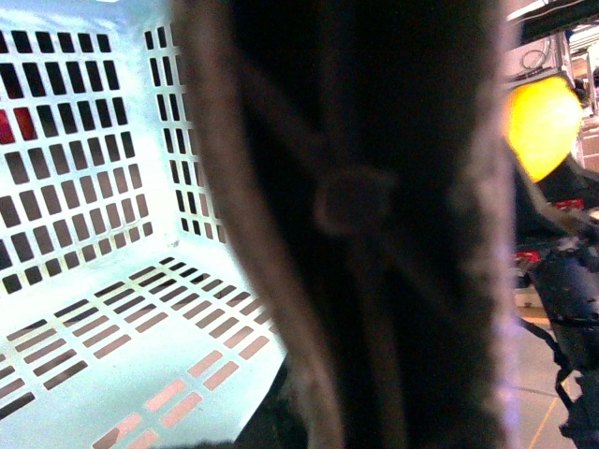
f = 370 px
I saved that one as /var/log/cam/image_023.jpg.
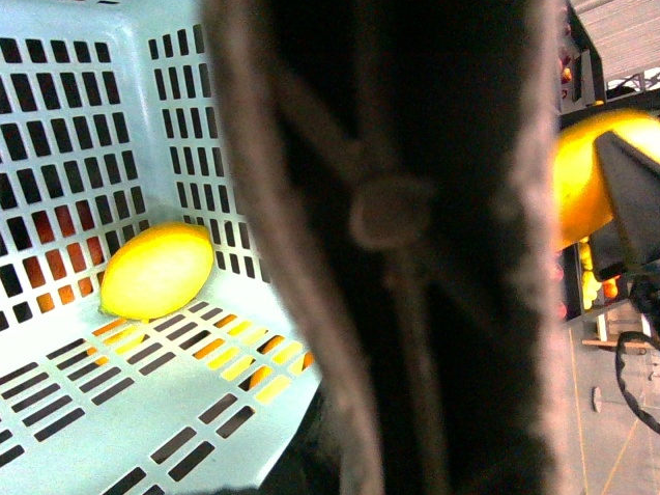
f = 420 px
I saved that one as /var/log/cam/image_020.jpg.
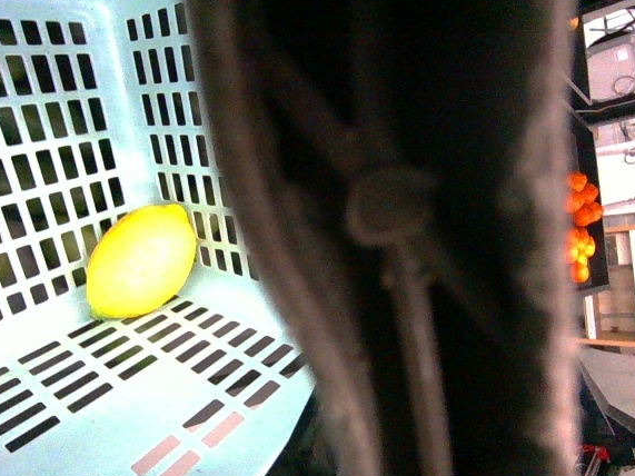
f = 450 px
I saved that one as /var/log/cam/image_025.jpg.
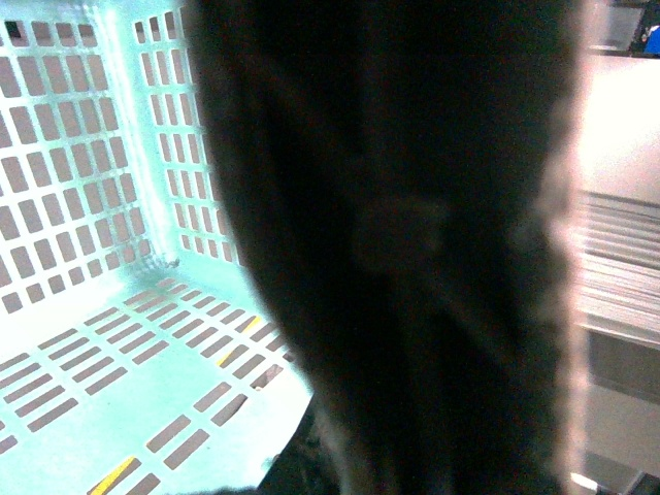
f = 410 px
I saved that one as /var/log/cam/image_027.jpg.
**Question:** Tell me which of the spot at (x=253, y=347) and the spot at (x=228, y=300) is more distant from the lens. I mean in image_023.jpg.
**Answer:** spot at (x=228, y=300)

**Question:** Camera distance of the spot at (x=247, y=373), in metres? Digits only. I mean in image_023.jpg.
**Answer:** 0.232

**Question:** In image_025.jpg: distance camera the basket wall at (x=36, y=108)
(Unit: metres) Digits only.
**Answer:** 0.280

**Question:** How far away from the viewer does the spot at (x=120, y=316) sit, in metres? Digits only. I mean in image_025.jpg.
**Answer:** 0.316

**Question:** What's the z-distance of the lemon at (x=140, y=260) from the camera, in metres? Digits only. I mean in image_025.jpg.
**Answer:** 0.304

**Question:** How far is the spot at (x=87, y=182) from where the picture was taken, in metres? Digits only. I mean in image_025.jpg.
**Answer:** 0.307

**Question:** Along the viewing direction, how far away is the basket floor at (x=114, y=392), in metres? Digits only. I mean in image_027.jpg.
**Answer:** 0.240

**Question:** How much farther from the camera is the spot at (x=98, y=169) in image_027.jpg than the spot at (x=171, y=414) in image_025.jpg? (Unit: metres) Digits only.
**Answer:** 0.046

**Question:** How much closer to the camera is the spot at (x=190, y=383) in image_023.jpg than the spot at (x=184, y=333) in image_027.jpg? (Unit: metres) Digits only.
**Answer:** 0.050

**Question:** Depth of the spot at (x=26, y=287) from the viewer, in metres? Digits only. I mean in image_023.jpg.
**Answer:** 0.273

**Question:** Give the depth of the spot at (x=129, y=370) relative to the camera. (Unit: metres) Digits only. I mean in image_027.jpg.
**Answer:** 0.254

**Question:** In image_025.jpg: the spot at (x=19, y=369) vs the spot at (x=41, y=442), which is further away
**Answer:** spot at (x=19, y=369)

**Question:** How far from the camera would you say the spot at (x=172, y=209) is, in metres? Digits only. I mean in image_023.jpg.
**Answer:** 0.345

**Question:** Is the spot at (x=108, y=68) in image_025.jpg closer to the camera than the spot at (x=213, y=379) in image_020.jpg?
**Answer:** No

